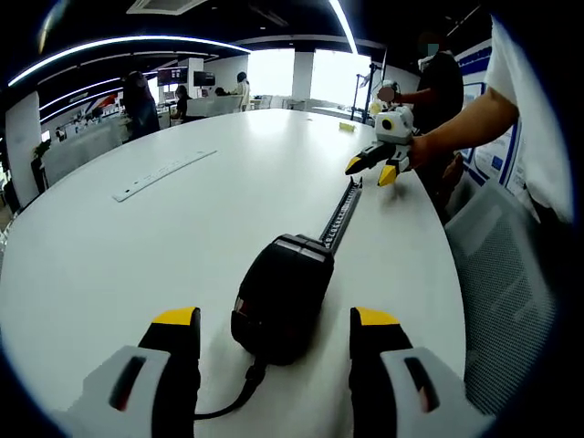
more distant: pixel (435, 252) or pixel (295, 251) - pixel (435, 252)
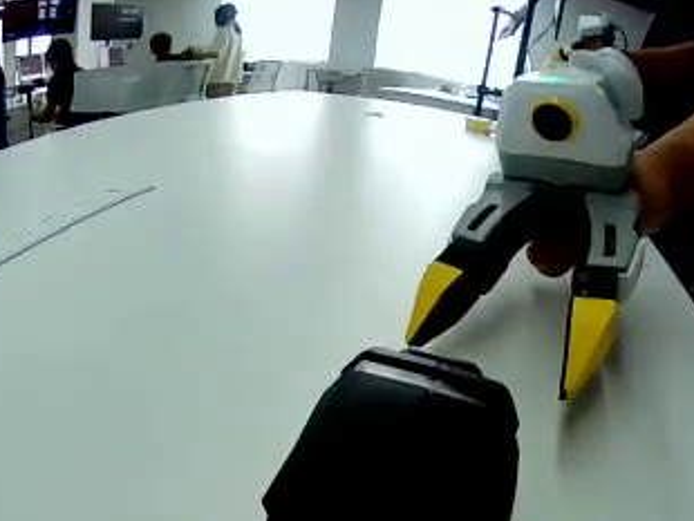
more distant: pixel (236, 229) or pixel (3, 423) - pixel (236, 229)
